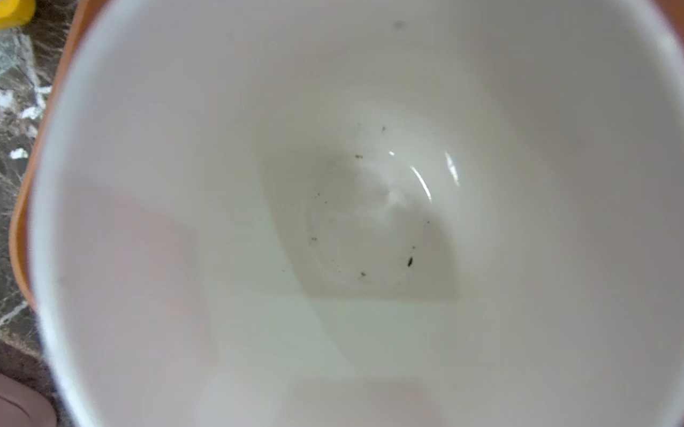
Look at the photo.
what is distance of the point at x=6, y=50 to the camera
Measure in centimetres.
16.0 centimetres
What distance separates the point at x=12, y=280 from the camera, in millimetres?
166 millimetres
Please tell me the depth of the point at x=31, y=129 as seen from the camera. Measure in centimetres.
16.1 centimetres
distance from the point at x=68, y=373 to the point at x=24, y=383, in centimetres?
17.7 centimetres
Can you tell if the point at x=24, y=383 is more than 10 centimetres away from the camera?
yep
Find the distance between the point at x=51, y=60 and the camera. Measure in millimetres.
158 millimetres
